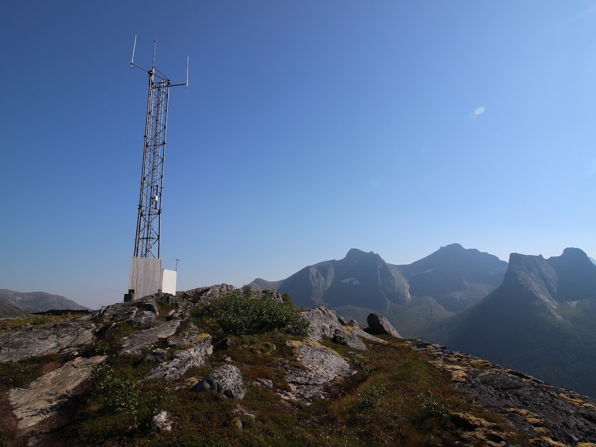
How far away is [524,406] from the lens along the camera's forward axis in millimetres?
20946

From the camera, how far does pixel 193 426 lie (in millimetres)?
14094

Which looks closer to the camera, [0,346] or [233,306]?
[0,346]

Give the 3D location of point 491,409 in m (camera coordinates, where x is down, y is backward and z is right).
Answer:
(12.48, -20.49, 12.89)

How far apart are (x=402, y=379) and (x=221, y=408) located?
1659 centimetres

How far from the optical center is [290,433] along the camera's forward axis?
15093 millimetres

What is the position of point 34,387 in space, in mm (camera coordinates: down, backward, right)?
(9437, -19021, -14860)

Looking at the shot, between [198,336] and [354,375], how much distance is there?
13849mm

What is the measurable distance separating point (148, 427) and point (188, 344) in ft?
38.2

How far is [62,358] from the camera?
74.4 ft

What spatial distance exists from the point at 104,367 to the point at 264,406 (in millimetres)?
9930

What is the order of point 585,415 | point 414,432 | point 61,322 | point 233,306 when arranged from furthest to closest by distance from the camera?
point 233,306 → point 61,322 → point 585,415 → point 414,432

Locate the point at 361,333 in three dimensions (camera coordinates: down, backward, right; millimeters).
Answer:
(17898, -50979, 10358)

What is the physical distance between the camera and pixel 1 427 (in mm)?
14840

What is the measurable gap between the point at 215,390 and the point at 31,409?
894 centimetres

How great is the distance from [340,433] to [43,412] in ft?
48.8

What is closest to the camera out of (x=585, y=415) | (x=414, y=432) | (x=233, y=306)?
(x=414, y=432)

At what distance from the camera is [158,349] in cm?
2373

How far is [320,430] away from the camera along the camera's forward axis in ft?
52.6

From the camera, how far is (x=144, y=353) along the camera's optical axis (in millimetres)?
23567

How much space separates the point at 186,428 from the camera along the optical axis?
45.2 ft

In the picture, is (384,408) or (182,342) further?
(182,342)

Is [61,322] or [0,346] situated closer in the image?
[0,346]
